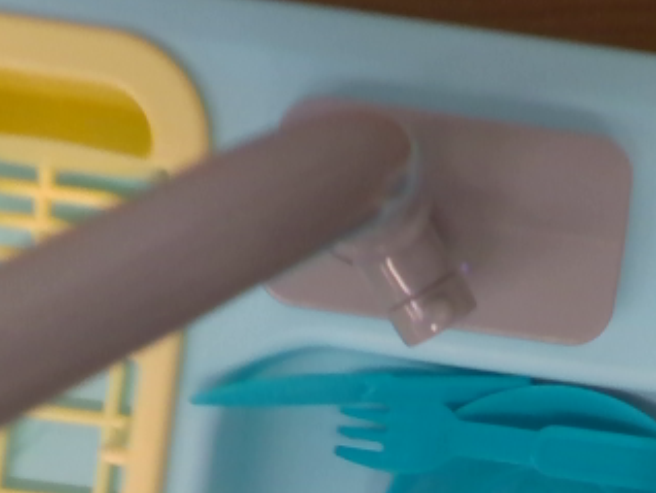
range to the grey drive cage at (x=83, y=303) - no grey drive cage in this image
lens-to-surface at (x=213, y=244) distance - 15 centimeters
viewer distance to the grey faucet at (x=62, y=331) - 14 centimeters
